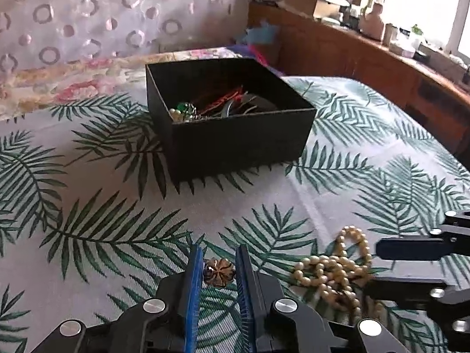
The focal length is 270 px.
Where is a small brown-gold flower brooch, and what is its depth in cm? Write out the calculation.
Position in the image: (219, 272)
Opposite edges: (219, 259), (219, 288)
Size in pixels = 288 − 259 = 29 px
True size ≈ 1.4 cm
Distance = focal length × true size / size in pixels = 270 × 1.4 / 29 = 13.0 cm
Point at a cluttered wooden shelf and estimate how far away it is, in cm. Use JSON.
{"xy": [376, 47], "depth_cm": 114.1}
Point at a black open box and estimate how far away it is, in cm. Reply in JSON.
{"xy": [243, 145], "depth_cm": 21.9}
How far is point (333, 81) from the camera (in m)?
0.439
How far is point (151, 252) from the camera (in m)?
0.176
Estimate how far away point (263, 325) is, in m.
0.074
